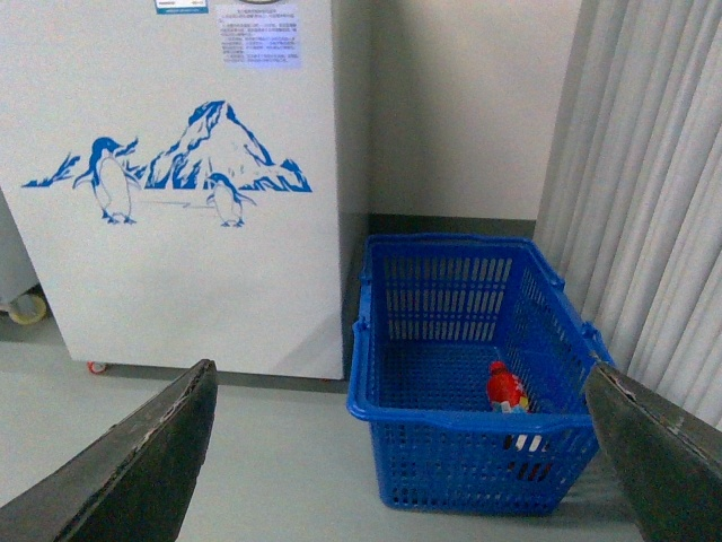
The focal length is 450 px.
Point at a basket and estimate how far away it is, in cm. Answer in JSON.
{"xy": [450, 453], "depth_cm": 57.6}
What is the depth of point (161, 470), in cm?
7.8
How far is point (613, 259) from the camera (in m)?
0.77
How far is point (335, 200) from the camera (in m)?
0.63
